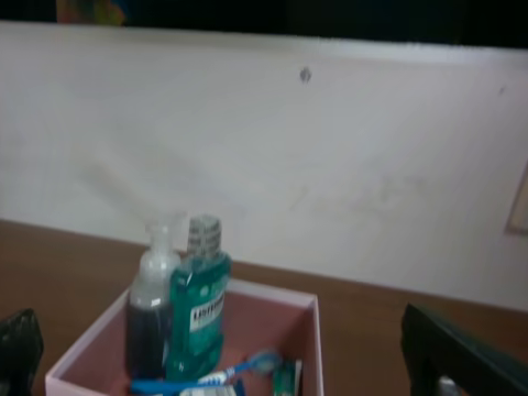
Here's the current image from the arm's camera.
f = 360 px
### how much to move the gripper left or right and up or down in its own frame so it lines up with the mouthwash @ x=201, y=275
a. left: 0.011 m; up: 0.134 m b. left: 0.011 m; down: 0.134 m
b. left: 0.011 m; down: 0.134 m

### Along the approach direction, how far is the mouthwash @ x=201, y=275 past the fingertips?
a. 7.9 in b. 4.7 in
a. 7.9 in

